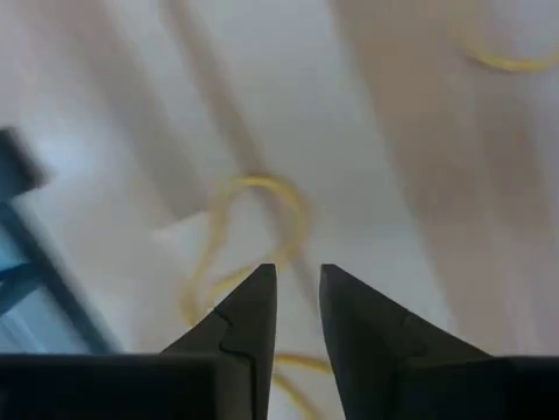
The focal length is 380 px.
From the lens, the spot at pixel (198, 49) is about 12 centimetres away.
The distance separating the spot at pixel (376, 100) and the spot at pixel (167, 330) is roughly 13 centimetres.
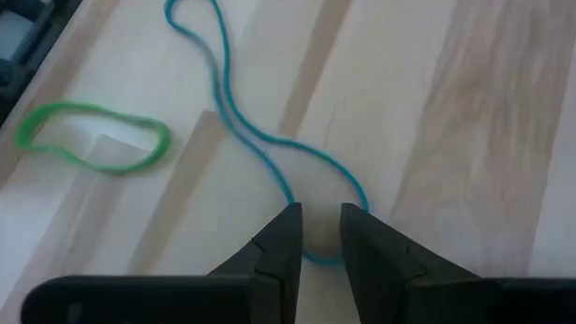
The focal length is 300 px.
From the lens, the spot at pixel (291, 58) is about 13 centimetres away.
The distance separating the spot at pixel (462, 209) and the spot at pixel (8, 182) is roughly 19 centimetres.
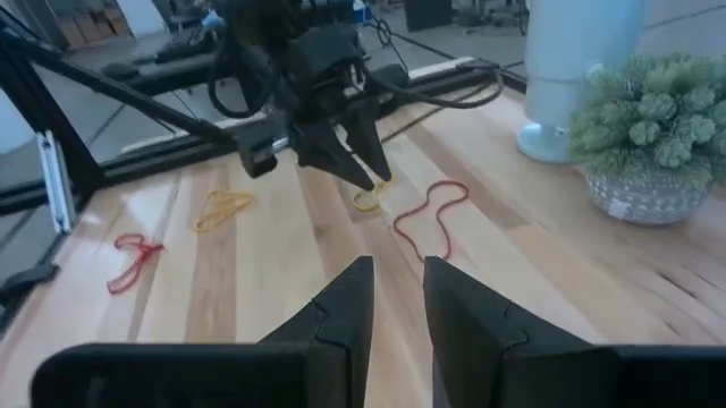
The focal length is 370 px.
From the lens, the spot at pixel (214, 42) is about 107 centimetres away.
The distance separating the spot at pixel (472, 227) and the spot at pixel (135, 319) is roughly 34 centimetres.
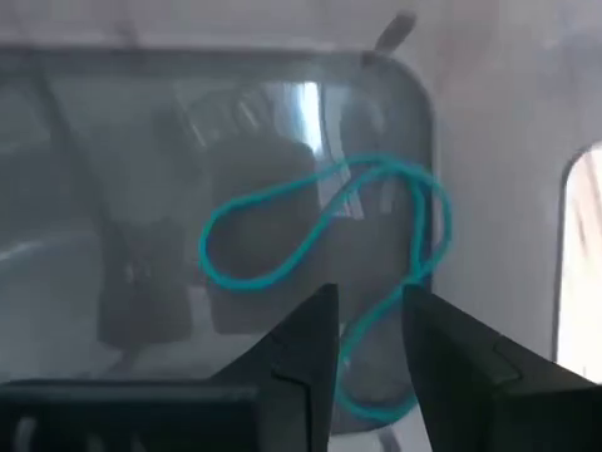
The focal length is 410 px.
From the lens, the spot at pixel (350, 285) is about 13 centimetres away.
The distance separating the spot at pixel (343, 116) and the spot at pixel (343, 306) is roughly 6 centimetres.
